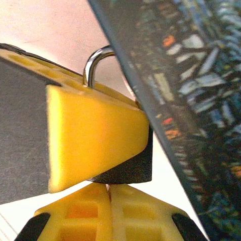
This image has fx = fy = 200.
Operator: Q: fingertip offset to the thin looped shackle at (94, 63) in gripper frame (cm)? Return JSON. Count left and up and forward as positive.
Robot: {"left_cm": 0.7, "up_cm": 5.7, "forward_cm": 1.3}
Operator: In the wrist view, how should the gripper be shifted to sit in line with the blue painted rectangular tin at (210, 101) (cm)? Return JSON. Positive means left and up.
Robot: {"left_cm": -2.5, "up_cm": 5.4}
